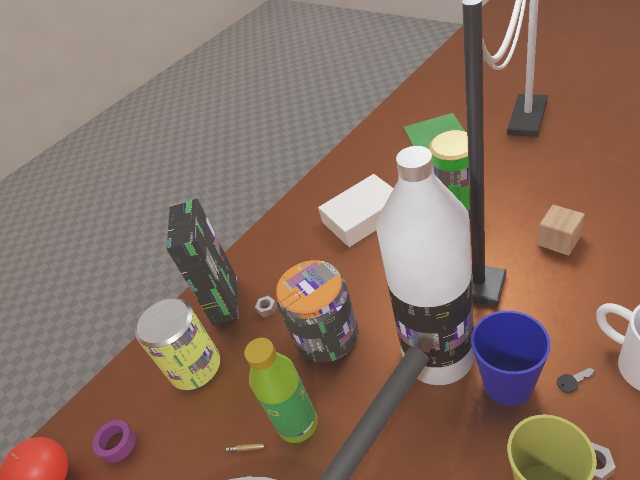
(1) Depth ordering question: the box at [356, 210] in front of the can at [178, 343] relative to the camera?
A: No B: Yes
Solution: A: No
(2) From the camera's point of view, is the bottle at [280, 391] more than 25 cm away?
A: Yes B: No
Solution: A: Yes
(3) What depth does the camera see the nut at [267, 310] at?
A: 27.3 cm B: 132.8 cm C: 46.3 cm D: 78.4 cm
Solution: D: 78.4 cm
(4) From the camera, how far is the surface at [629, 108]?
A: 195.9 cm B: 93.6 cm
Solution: B: 93.6 cm
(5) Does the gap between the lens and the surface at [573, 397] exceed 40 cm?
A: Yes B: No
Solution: A: Yes
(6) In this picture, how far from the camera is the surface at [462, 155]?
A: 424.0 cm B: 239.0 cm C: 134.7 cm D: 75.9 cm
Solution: D: 75.9 cm
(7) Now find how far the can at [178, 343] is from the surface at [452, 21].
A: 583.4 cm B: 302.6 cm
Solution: B: 302.6 cm
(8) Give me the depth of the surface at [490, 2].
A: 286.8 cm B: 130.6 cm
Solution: B: 130.6 cm
